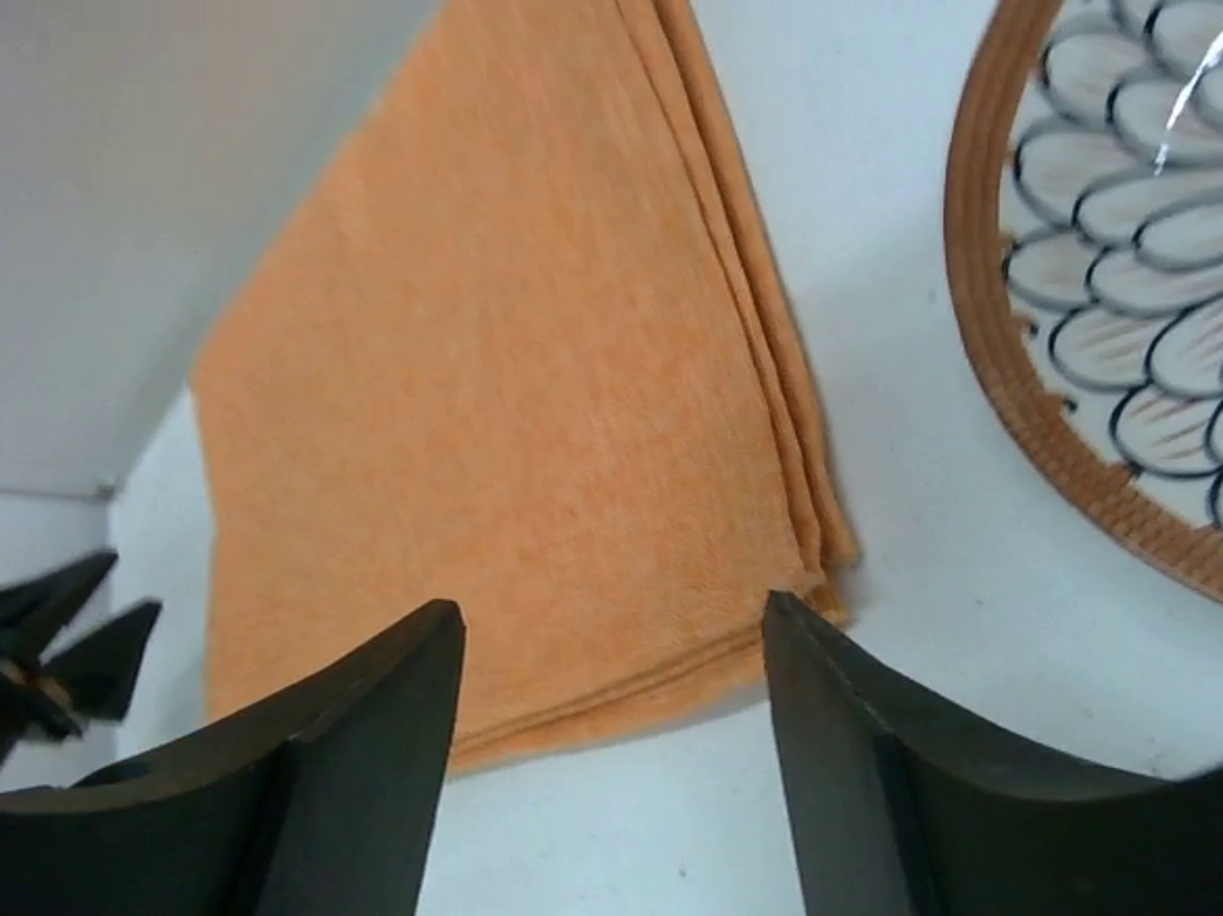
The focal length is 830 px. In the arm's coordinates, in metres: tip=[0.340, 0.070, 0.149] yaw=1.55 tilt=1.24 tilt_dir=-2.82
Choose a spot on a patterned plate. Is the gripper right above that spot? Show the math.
Patterned plate: pixel (1159, 293)
Spot straight below the gripper: (921, 641)
Gap right in the picture: about 0.072 m
Gap up in the picture: about 0.075 m
Picture right, in the arm's axes = (cos(yaw), sin(yaw)) = (cos(1.55), sin(1.55)) = (0.021, 1.000)
Picture up, in the arm's axes = (-sin(yaw), cos(yaw)) = (-1.000, 0.021)
Move = gap right * picture right + gap up * picture up = 0.072 * (0.021, 1.000) + 0.075 * (-1.000, 0.021) = (-0.073, 0.074) m
New position = tip + move = (0.340, 0.070) + (-0.073, 0.074) = (0.267, 0.144) m
Distance to move = sqrt((-0.073)^2 + 0.074^2) = 0.104 m
Lined up (within 0.02 m)? 0.104 >= 0.02, so no
